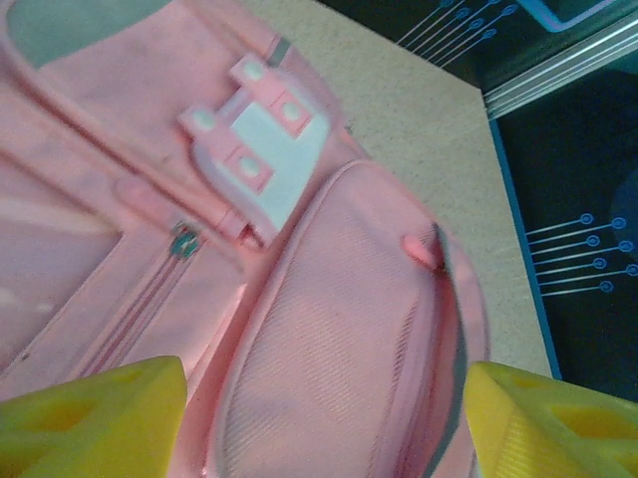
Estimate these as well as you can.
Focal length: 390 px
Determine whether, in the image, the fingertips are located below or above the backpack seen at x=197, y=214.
Below.
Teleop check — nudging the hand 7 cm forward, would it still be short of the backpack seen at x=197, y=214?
Yes.
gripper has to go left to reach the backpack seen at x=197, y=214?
Yes.
